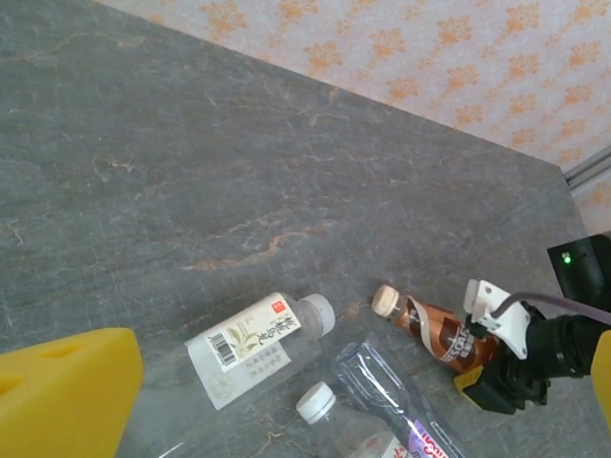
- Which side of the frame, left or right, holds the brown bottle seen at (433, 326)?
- right
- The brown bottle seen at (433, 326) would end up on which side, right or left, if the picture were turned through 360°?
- right
